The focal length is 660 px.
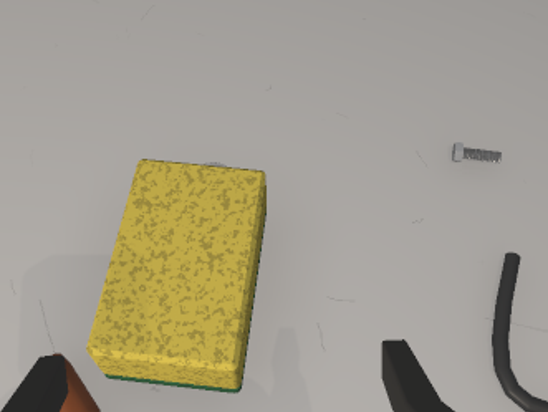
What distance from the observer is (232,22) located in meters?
0.385

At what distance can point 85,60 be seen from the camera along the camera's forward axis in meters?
0.371

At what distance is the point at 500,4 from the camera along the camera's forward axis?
0.393m

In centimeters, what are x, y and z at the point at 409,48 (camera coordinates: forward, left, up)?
(37.5, -7.8, 9.0)

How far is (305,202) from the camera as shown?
0.325 m

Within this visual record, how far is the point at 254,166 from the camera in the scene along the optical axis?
0.335 m

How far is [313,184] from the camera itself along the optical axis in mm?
330

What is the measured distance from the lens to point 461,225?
31.8 cm

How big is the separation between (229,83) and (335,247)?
0.113 m

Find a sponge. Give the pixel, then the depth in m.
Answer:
(182,277), 0.267 m

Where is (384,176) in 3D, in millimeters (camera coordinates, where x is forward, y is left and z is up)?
(332, -56, 15)

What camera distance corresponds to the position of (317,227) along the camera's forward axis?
31.8 centimetres

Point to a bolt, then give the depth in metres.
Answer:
(474, 154), 0.330 metres
